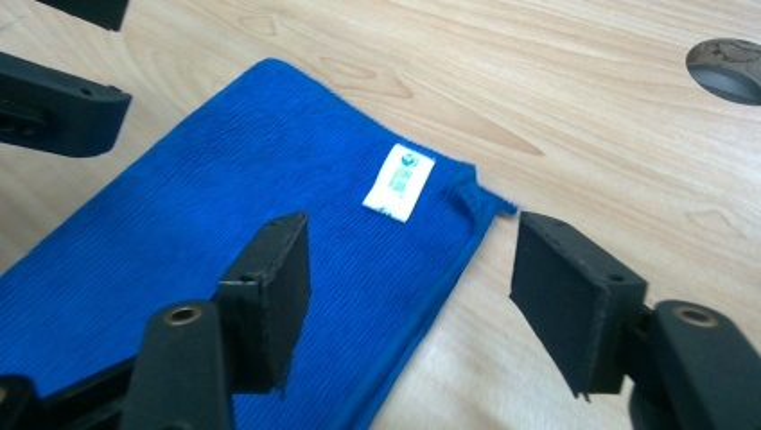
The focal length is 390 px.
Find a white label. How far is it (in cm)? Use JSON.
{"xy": [408, 165], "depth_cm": 17.5}
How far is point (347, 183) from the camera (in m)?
0.17
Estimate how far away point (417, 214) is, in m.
0.17
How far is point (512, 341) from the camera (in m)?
0.14
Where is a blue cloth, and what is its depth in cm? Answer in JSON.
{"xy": [275, 153], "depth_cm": 18.5}
